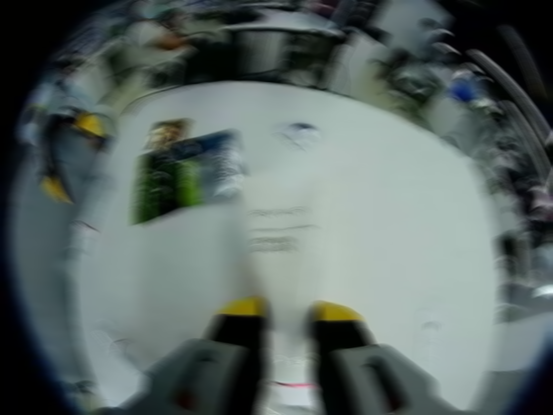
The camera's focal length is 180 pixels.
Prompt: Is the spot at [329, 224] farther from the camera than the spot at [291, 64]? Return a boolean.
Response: false

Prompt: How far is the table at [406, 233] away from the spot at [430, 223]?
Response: 80 mm

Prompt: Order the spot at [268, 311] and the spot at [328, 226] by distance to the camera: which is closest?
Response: the spot at [268, 311]

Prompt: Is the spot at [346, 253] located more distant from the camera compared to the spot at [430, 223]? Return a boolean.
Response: false

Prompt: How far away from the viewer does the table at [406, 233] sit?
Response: 242 mm

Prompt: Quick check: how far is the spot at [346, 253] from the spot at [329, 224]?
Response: 41 mm

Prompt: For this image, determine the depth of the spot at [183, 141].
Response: 225 mm

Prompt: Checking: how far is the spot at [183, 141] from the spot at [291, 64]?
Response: 1672 mm

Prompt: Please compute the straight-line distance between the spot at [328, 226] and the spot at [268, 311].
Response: 145 mm

